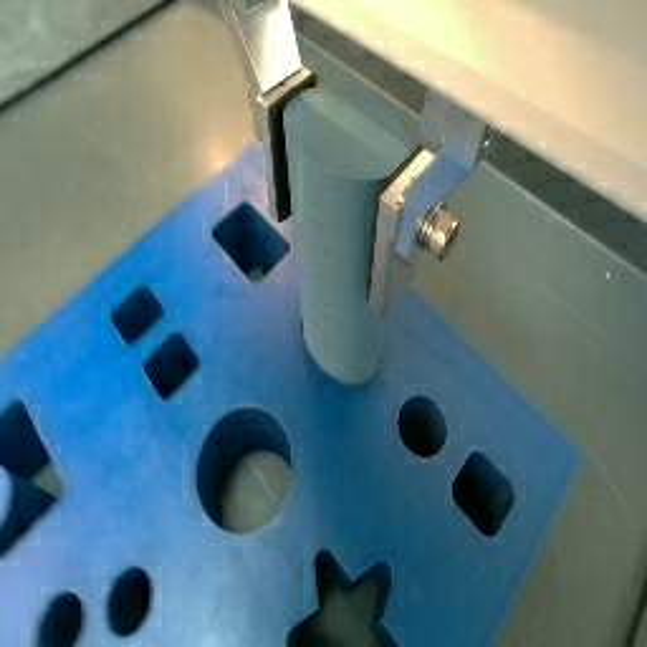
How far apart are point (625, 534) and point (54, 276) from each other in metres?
0.382

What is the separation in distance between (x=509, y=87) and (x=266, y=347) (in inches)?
5.96

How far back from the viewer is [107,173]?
326 mm

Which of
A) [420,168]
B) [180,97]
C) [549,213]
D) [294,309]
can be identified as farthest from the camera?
[180,97]

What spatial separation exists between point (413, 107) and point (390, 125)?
261 mm

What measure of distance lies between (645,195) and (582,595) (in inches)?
7.94

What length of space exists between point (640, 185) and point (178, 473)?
0.176m

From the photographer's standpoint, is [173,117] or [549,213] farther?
[173,117]

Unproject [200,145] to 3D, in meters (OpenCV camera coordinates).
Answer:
(-0.100, -0.115, 0.339)

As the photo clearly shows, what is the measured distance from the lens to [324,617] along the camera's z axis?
19.4cm

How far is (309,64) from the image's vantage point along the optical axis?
1.250 feet

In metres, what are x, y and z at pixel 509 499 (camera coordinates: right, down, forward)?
(0.087, 0.060, 0.177)

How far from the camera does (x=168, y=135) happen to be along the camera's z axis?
1.132ft

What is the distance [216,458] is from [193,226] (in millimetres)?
105

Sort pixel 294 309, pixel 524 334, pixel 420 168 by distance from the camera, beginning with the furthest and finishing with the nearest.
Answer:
pixel 524 334 → pixel 294 309 → pixel 420 168

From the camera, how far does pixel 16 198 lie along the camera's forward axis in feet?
1.036

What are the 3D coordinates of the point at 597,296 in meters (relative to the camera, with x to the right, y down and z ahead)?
(0.198, -0.014, 0.274)

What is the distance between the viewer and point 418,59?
0.083m

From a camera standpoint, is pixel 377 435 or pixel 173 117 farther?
pixel 173 117

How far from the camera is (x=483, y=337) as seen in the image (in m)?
0.262

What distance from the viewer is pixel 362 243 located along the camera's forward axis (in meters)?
0.125

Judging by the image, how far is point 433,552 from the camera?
165 millimetres

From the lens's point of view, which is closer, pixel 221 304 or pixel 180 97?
pixel 221 304
